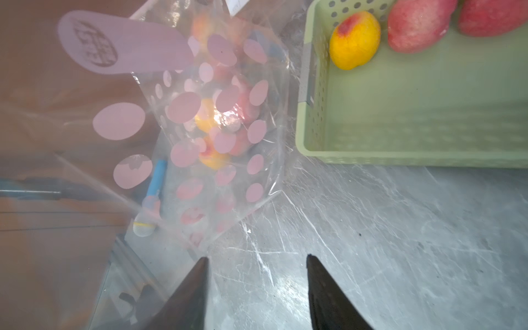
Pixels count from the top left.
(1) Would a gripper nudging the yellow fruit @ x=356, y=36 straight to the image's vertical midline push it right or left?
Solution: Left.
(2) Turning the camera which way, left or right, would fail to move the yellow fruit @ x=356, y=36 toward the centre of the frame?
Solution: Left.
